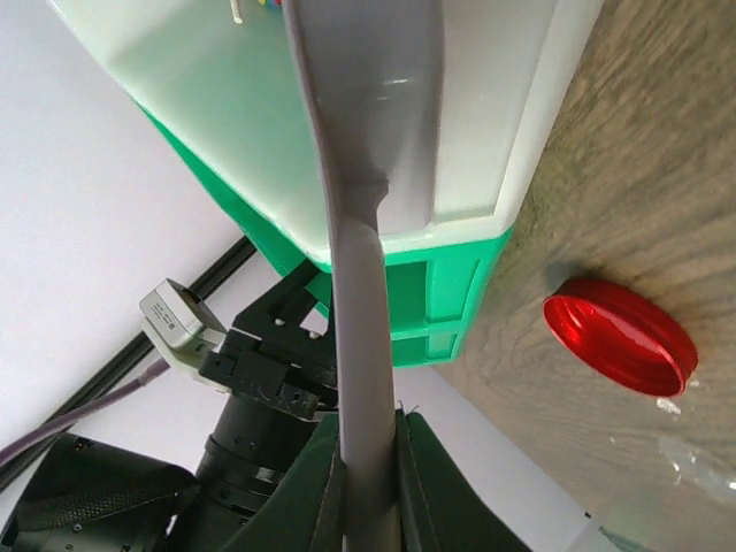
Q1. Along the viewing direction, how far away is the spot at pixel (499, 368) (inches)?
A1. 16.3in

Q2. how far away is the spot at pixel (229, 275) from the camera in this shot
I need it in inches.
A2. 32.4in

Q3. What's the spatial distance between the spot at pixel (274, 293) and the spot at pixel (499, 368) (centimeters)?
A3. 24.9cm

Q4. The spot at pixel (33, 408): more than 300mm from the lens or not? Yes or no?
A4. Yes

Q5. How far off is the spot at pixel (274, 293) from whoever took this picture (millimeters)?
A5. 256mm

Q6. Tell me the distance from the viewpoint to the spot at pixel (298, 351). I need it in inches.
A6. 9.2in

